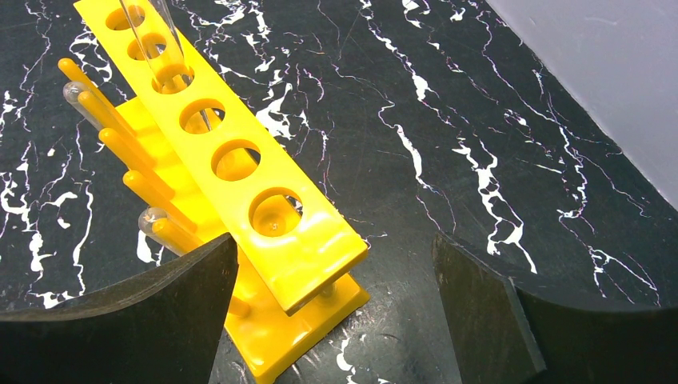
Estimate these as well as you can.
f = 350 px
**For alignment with the thin tube seen at (159,40), is a left correction of the hand required?**
Yes.

